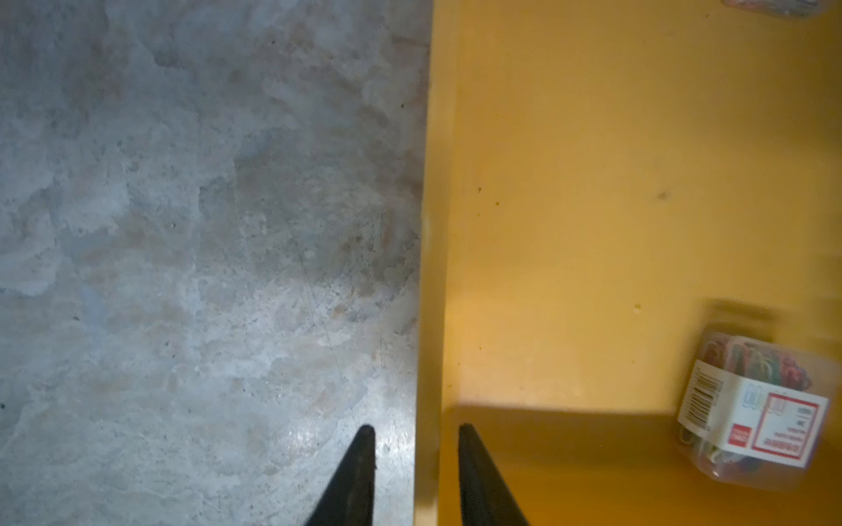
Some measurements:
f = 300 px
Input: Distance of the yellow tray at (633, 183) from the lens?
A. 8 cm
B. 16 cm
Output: B. 16 cm
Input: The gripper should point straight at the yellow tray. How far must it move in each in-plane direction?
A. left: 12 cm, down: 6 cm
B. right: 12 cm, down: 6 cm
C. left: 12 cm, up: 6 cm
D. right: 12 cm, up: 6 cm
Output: D. right: 12 cm, up: 6 cm
